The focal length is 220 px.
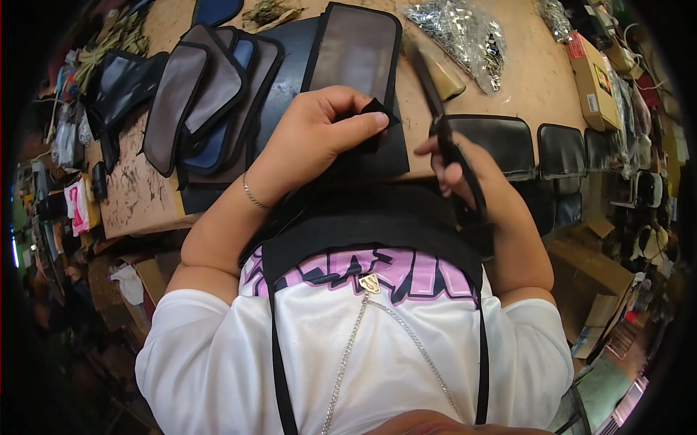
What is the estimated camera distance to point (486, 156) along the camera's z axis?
20.4 centimetres

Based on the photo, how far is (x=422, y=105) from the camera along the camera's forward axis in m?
0.323

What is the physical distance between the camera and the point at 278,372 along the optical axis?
0.127m

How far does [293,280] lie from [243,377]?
0.315ft

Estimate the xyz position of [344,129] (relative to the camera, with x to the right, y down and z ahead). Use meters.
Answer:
(-0.008, -0.068, 0.169)

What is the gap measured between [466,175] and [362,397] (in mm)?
206

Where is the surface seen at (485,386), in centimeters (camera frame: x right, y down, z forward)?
(11.0, 14.4, 12.0)

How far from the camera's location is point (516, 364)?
4.84 inches

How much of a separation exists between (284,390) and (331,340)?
0.057 m

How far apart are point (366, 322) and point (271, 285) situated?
8.9 centimetres

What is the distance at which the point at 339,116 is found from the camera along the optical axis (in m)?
0.191

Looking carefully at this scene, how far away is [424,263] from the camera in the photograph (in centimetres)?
19.6

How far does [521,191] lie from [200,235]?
0.826 m

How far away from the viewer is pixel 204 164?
0.285 meters

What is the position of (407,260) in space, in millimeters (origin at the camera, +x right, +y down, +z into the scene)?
(48, 42, 199)

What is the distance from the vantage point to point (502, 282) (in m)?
0.271

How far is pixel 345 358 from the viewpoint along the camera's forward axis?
0.492ft

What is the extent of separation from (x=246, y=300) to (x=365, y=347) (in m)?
0.106
